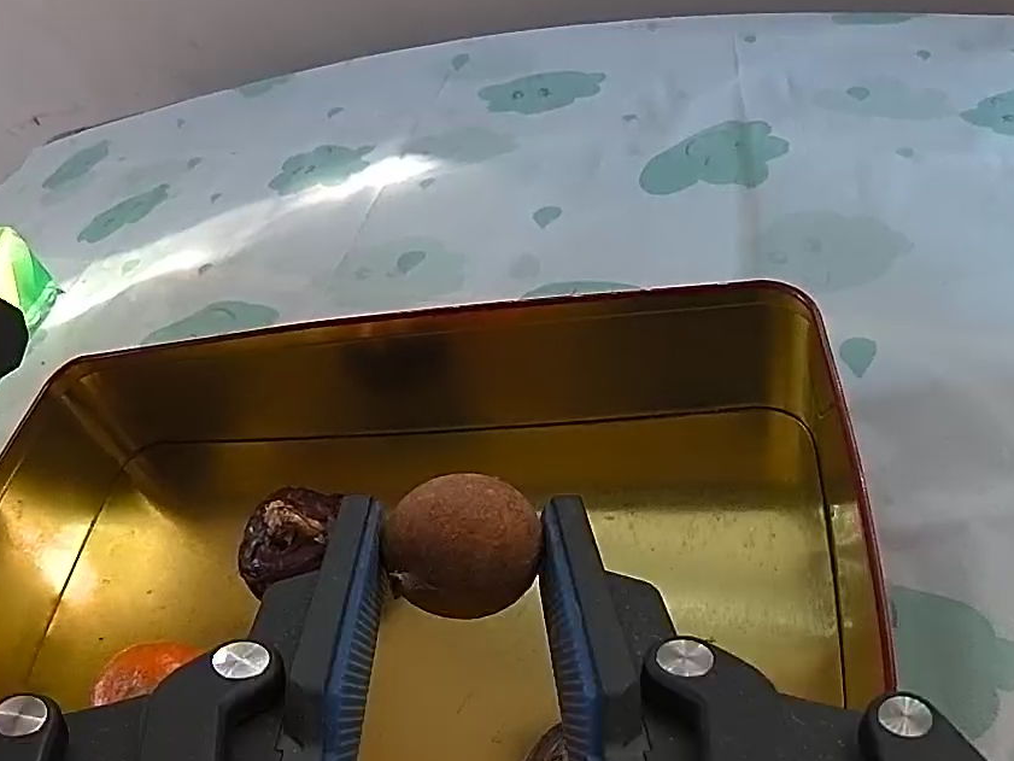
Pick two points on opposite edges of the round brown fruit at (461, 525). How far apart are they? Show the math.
Real size ≈ 2.3 cm
Edges: (461, 473), (461, 618)
Size in pixels = 618 − 473 = 145 px
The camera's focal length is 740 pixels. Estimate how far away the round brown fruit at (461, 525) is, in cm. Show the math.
Depth = focal length × real size / size in pixels = 740 × 2.3 / 145 = 11.7 cm
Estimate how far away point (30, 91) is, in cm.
86.4
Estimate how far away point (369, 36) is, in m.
0.627
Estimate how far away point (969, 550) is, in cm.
14.2
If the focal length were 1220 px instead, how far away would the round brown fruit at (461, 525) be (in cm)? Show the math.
Depth = focal length × real size / size in pixels = 1220 × 2.3 / 145 = 19.4 cm
